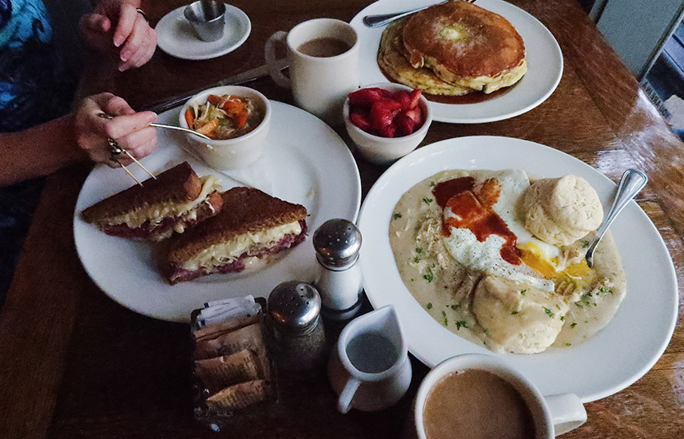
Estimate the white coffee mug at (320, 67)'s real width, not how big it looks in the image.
roughly 94mm
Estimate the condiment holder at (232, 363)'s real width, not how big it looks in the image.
roughly 56mm
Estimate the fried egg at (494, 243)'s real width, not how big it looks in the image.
roughly 97mm
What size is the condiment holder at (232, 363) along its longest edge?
roughly 89mm
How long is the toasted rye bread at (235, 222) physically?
roughly 125mm
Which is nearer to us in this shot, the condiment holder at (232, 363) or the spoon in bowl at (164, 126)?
the condiment holder
